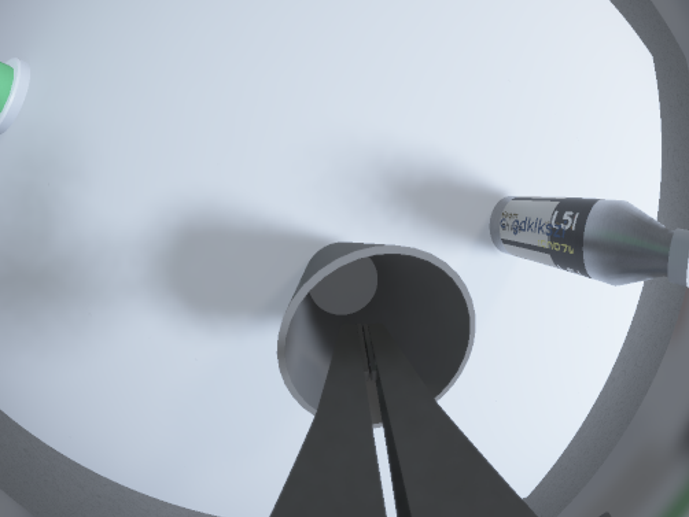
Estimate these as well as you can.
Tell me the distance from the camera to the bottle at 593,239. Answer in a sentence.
Along the camera's viewing axis, the bottle at 593,239 is 12.5 cm out.
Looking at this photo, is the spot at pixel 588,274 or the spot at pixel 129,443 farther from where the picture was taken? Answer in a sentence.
Looking at the spot at pixel 588,274 and the spot at pixel 129,443, the one further back is the spot at pixel 129,443.
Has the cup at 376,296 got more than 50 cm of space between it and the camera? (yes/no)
no
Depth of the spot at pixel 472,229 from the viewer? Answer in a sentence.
The spot at pixel 472,229 lies at roughly 23.2 cm from the camera.
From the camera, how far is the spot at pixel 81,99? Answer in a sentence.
Seen from the camera, the spot at pixel 81,99 lies at a depth of 15.4 cm.
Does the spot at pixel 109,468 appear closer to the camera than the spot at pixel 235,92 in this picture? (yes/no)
no
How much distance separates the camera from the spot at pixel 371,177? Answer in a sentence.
Seen from the camera, the spot at pixel 371,177 lies at a depth of 21.1 cm.
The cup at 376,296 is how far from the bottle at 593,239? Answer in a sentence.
The 3D distance between the bottle at 593,239 and the cup at 376,296 comes to 15.9 cm.
